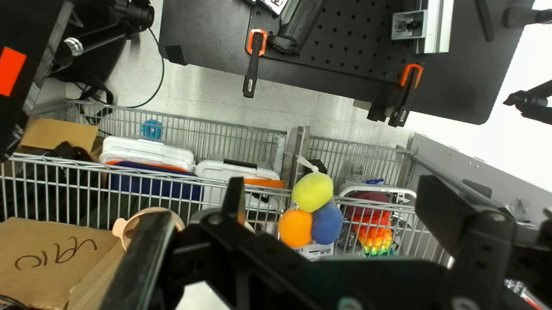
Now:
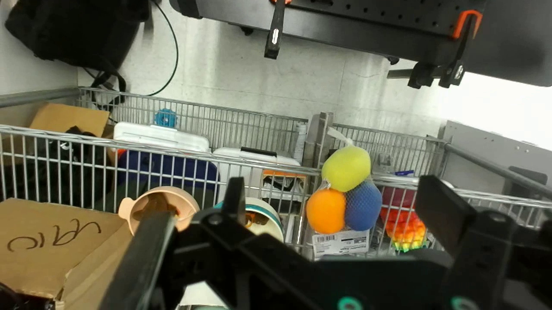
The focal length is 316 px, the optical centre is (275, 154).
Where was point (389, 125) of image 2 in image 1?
[362, 136]
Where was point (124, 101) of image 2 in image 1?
[112, 113]
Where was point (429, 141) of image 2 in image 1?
[398, 152]
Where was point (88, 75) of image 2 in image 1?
[75, 87]
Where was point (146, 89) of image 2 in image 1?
[133, 101]
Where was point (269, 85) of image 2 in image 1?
[251, 98]
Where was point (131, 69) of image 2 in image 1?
[118, 81]
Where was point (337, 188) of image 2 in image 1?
[304, 209]
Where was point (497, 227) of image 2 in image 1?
on the gripper
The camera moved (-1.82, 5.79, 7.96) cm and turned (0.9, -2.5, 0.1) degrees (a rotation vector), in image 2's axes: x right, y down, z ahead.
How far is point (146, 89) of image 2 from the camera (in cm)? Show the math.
Match in image 1: (133, 101)
Lens distortion: small
Corrected for the turn = (133, 101) rotated by (-0.9, 2.5, -0.1) degrees = (150, 107)
Shift in y = 107 - 89 = 18 px
Pixels from centre = 107 - 154 = -47 px
Depth = (focal length * move down - pixels from centre * move ahead) / shift = (316 * 5.79 - (-47) * 7.96) / 18 = (1829.64 - (-374.12)) / 18 = 2203.76 / 18 = 122.4 cm
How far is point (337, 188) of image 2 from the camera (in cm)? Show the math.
Match in image 1: (304, 209)
Lens distortion: small
Corrected for the turn = (304, 209) rotated by (-0.9, 2.5, -0.1) degrees = (318, 214)
Shift in y = 214 - 188 = 26 px
Pixels from centre = 214 - 154 = 60 px
Depth = (focal length * move down - pixels from centre * move ahead) / shift = (316 * 5.79 - 60 * 7.96) / 26 = (1829.64 - 477.6) / 26 = 1352.04 / 26 = 52.0 cm
